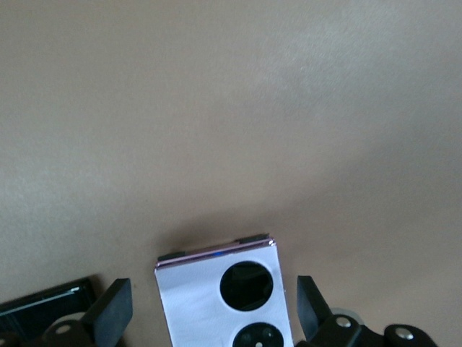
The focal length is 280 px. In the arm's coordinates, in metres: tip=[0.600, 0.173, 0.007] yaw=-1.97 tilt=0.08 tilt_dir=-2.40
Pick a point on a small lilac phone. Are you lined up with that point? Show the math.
Small lilac phone: pixel (225, 298)
Where the gripper would land: (215, 281)
Error right in the image ≈ 0.006 m
Error up in the image ≈ -0.011 m
Image right, in the arm's axes = (cos(yaw), sin(yaw)) = (cos(-1.97), sin(-1.97)) = (-0.389, -0.921)
Image up, in the arm's axes = (-sin(yaw), cos(yaw)) = (0.921, -0.389)
Move = error right × image right + error up × image up = 0.006 × (-0.389, -0.921) + (-0.011) × (0.921, -0.389) = (-0.012, -0.001) m
New position = tip + move = (0.600, 0.173) + (-0.012, -0.001) = (0.588, 0.172) m
Length of the move = √((-0.012)² + (-0.001)²) = 0.012 m
Lined up (within 0.02 m)? 0.012 < 0.02, so yes
